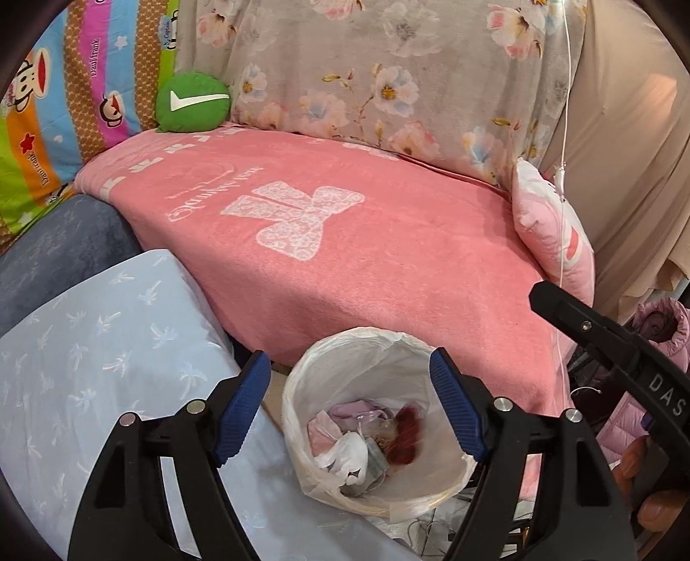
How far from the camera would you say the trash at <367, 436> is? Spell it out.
forty-one centimetres

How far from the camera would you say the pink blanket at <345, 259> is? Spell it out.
forty-two centimetres

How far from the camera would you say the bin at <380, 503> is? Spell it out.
twenty centimetres

